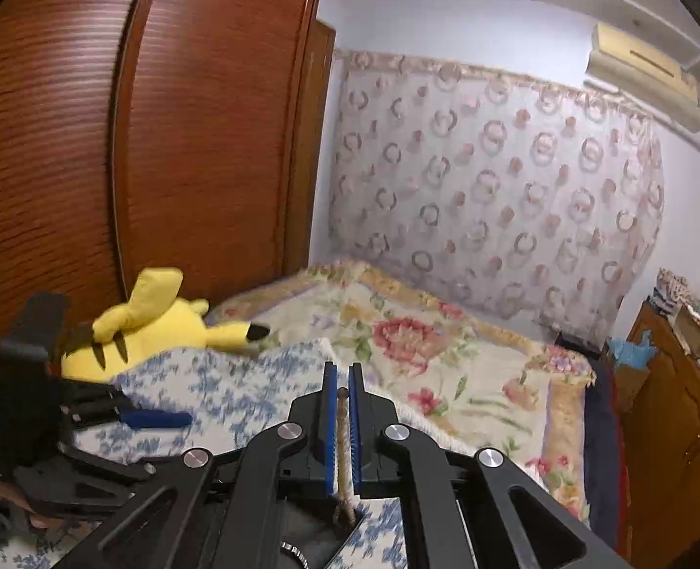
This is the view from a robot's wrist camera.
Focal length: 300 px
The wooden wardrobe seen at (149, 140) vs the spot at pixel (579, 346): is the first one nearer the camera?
yes
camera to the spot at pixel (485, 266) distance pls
About 178.9 cm.
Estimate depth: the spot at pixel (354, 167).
I'd say 203.7 cm.
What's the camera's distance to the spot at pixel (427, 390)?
80.5 cm from the camera.
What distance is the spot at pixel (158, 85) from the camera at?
About 56.9 cm from the camera.
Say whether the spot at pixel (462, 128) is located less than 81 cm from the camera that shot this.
no
